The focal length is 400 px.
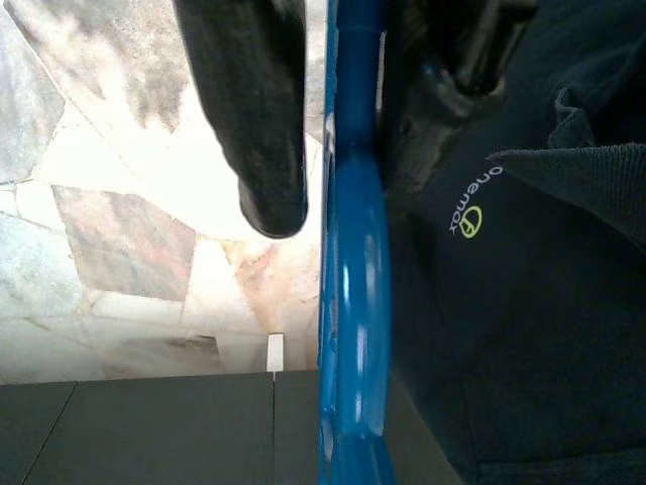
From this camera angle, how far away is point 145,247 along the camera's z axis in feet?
2.574

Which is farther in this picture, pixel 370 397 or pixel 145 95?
pixel 145 95

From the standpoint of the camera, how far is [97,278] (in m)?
0.807

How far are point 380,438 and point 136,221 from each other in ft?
2.575

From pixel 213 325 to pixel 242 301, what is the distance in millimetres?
91

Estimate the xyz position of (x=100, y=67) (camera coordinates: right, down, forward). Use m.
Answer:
(-0.348, -0.285, 0.628)

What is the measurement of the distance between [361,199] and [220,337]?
0.891 m

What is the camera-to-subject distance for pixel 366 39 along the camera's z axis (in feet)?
0.231

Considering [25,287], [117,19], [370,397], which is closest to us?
[370,397]

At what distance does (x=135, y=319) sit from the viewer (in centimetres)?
85.8

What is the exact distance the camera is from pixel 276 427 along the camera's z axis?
0.564m

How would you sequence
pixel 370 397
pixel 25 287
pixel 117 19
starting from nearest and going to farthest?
pixel 370 397 → pixel 117 19 → pixel 25 287

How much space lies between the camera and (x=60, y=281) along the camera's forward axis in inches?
31.70

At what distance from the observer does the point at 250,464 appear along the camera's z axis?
510mm

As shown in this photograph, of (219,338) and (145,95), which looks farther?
(219,338)

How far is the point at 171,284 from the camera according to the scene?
82.6 centimetres

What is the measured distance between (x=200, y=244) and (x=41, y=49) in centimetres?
39.2

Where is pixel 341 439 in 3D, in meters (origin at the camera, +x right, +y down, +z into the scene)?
(0.003, 0.031, 0.065)

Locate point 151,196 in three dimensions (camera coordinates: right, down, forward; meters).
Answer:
(-0.313, -0.097, 0.737)

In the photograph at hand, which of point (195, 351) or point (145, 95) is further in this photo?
point (195, 351)

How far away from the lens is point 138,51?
2.034ft

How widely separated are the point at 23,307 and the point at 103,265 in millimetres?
204

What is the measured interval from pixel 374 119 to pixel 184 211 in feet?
2.415
